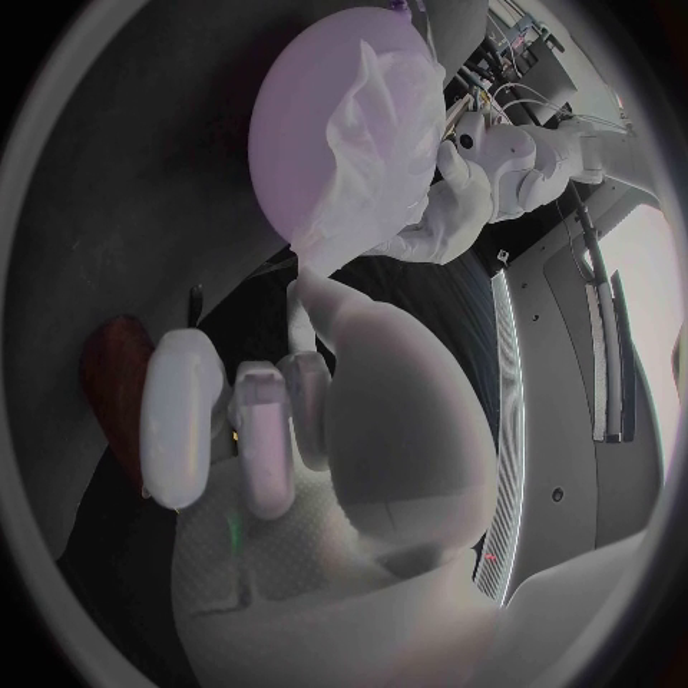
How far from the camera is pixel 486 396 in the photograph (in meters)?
1.181

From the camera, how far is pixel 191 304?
198 millimetres

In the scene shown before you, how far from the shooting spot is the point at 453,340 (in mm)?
1117

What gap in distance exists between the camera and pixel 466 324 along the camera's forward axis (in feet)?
4.198
